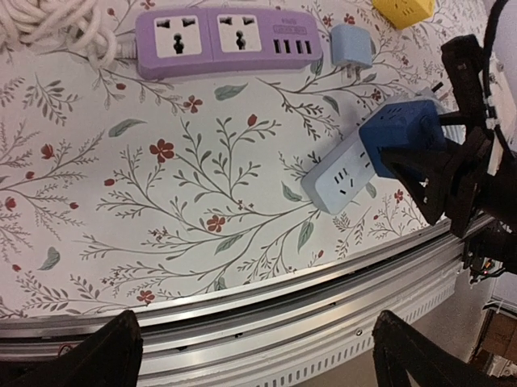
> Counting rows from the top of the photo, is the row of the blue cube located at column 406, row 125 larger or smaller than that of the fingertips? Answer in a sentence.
The row number is smaller for the blue cube located at column 406, row 125.
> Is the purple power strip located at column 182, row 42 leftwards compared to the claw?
yes
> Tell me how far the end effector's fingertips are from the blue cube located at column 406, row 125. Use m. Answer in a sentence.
The separation between the fingertips and the blue cube located at column 406, row 125 measures 0.195 m.
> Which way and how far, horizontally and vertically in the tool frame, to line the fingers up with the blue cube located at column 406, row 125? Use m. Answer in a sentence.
To line the gripper up with the blue cube located at column 406, row 125 in its own frame, it should move 0.123 m to the right and 0.051 m up.
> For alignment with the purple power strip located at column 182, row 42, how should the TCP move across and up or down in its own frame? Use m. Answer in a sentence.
The alignment correction needed for the purple power strip located at column 182, row 42 in gripper coordinates is 0.056 m to the left and 0.110 m up.
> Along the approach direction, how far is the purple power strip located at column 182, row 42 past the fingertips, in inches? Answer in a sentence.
Moving straight along its axis, the tool tip reaches the level of the purple power strip located at column 182, row 42 after 5.8 in.
